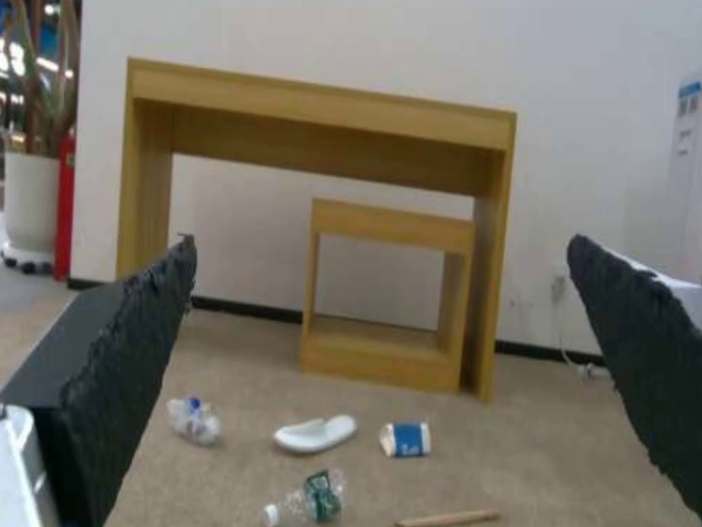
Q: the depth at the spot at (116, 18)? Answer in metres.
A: about 2.07 metres
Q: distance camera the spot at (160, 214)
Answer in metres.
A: about 1.81 metres
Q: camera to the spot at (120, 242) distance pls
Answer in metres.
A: about 1.56 metres
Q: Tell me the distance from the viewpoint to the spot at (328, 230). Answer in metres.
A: about 1.58 metres
